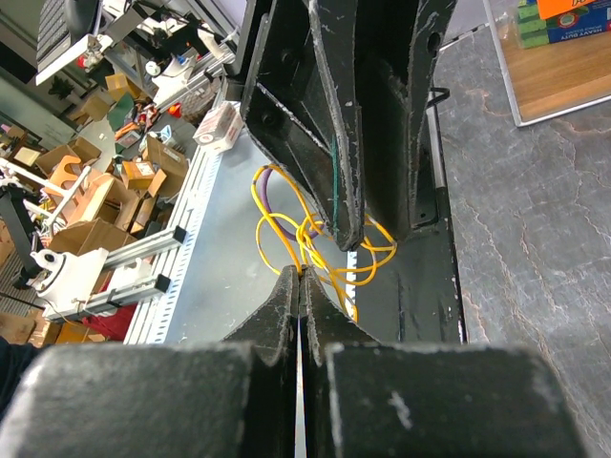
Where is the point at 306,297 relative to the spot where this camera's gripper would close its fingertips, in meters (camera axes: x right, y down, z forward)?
(0.003, 0.003, -0.030)

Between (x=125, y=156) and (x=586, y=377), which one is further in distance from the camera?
(x=125, y=156)

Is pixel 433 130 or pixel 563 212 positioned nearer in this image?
pixel 563 212

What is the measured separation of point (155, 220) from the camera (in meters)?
2.599

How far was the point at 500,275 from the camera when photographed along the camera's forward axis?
0.355 metres

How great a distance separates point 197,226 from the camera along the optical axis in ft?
2.430

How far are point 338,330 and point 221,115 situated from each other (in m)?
0.797

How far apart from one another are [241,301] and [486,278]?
33.5cm

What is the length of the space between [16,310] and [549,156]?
278.4 cm

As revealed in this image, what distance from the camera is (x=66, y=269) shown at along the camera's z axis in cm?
79.9

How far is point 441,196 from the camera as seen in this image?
0.442 meters

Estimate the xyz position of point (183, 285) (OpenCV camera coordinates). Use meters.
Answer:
(-0.213, 0.100, 0.661)

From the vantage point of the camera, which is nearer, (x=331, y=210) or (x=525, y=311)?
(x=331, y=210)

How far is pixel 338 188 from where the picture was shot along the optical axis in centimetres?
14.4

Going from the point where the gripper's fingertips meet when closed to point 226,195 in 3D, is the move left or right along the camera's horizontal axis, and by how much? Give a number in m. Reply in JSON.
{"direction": "left", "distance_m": 0.150}

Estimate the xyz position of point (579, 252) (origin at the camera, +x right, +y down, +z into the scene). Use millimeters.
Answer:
(243, 20, 326)

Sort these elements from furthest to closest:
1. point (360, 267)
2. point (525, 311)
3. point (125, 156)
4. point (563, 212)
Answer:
point (125, 156) > point (360, 267) > point (563, 212) > point (525, 311)

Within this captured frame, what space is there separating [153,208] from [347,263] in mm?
2378

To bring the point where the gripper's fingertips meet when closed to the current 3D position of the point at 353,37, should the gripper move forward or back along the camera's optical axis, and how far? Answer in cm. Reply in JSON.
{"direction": "back", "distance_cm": 2.0}

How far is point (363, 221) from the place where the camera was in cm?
14.2

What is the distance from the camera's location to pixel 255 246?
59.9cm

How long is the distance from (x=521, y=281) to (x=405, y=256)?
121 mm

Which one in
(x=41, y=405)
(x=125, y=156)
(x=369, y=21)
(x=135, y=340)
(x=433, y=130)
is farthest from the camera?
(x=125, y=156)

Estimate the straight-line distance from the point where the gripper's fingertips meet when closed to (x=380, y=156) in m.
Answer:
0.059

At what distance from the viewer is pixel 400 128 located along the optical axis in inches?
5.62

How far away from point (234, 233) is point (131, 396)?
0.631 metres

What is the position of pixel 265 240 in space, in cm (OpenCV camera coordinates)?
(-6.0, 1.8, 59.0)
